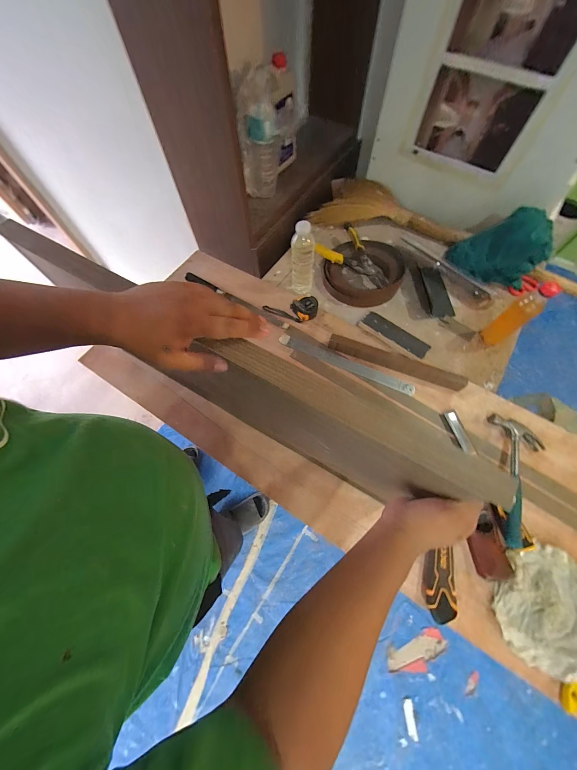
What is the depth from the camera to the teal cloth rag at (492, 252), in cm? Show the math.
Edge pixels: (449, 264), (545, 211)
True span across the view ≈ 28.7 cm
Span in pixels = sqrt((545 - 449)^2 + (264 - 211)^2) = 110 px
Focal length ≈ 270 px
Depth = focal length * true span / span in pixels = 270 * 28.7 / 110 = 70.4 cm
